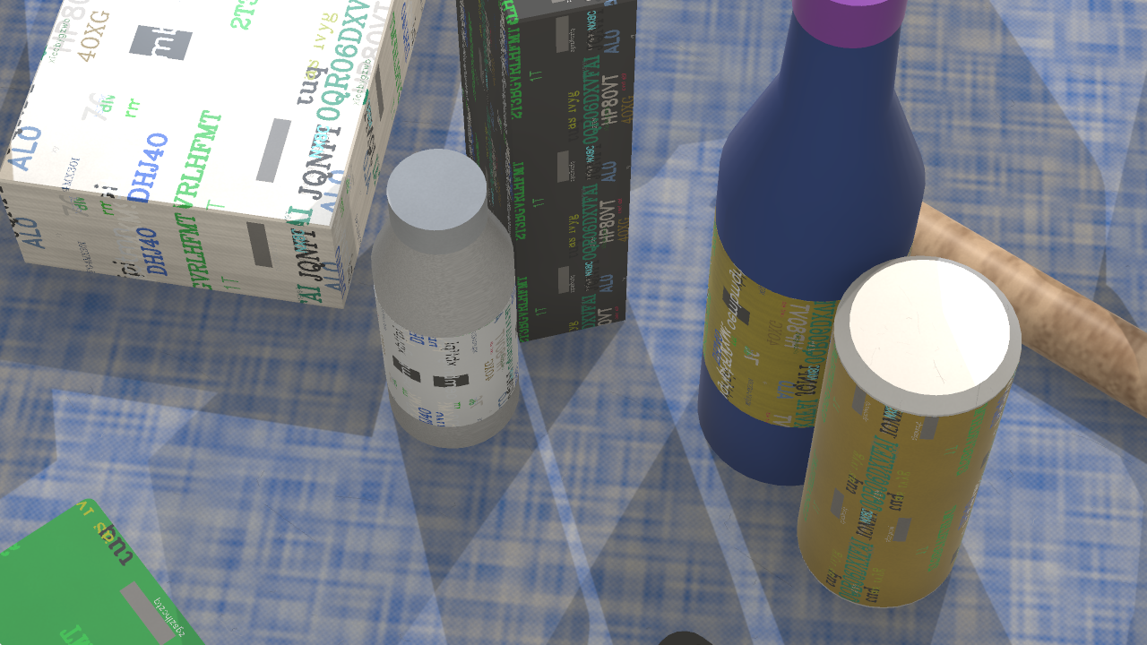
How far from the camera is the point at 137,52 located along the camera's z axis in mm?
804

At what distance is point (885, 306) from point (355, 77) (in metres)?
0.235

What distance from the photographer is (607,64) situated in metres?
0.681

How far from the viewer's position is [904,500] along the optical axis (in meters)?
0.680

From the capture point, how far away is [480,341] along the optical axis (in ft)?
2.385

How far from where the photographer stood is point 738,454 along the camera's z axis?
0.765 metres

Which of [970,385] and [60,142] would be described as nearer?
[970,385]

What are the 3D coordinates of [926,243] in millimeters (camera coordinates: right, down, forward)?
(122, -27, 795)

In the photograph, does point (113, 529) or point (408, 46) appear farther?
point (408, 46)

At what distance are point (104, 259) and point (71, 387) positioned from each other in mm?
48

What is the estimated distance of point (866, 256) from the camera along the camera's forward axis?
2.159 feet

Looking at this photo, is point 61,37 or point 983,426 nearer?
point 983,426

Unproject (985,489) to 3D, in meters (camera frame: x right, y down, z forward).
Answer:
(0.138, 0.056, 0.771)

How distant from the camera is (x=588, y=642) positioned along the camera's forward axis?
742 mm

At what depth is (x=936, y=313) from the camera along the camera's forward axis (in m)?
0.650

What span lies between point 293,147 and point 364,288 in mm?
60

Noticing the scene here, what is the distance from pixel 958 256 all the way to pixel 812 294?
0.136 metres
